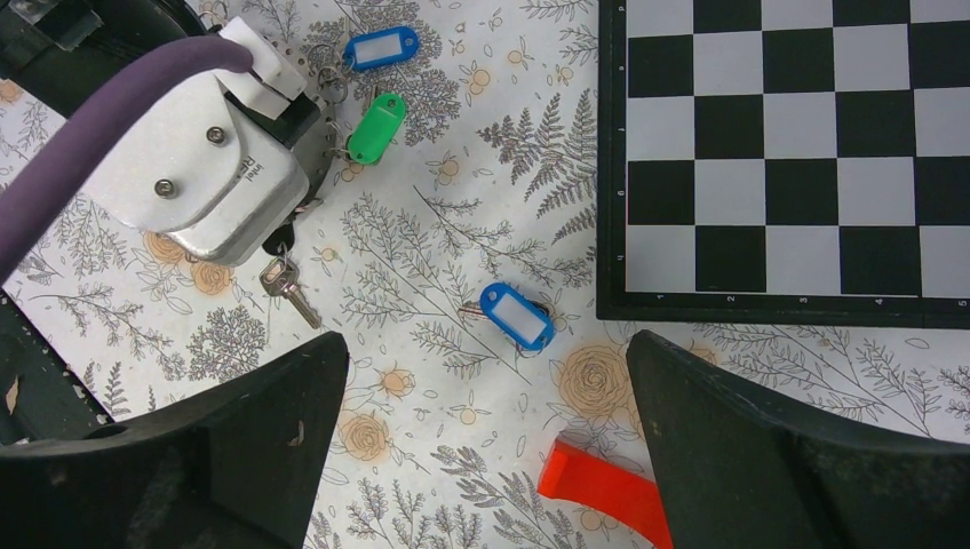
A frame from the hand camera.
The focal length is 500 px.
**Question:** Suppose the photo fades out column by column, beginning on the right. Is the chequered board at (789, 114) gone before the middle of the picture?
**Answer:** Yes.

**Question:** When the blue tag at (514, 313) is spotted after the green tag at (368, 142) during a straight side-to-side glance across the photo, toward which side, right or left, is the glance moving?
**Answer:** Right.

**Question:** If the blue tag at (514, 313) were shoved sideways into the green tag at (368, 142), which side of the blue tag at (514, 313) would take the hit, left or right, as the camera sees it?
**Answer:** Left.

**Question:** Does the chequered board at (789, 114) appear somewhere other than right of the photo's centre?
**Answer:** No.

